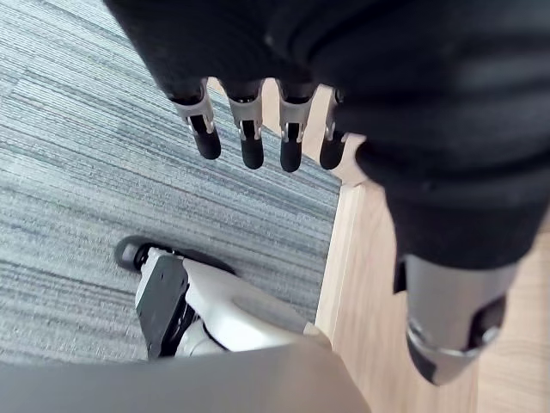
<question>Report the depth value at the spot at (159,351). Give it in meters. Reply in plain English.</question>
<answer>Depth: 0.188 m.</answer>
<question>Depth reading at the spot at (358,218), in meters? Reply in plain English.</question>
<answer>The spot at (358,218) sits about 0.503 m away.</answer>
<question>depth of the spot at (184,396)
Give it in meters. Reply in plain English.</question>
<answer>0.078 m from the camera.</answer>
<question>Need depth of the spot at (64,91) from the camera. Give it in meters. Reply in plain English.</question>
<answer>The spot at (64,91) sits about 0.423 m away.</answer>
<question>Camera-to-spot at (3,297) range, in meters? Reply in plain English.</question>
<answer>0.345 m, roughly.</answer>
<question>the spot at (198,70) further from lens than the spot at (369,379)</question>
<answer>no</answer>
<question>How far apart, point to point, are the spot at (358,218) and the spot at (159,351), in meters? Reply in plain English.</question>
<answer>About 0.404 m apart.</answer>
